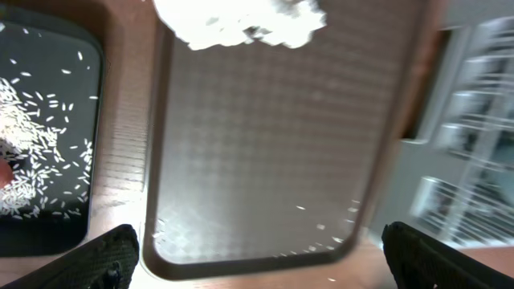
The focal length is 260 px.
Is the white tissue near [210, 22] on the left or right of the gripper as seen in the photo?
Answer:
Left
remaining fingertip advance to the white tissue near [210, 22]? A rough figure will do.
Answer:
18cm
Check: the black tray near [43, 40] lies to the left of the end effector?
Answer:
Yep
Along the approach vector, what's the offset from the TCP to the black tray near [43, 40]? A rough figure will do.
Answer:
14cm
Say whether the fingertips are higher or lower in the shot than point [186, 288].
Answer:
Higher
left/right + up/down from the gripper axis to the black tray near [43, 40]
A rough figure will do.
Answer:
17cm left; 6cm up
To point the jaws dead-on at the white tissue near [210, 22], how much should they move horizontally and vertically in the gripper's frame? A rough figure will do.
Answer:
4cm left; 7cm up
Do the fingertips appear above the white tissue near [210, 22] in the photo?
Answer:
Nope
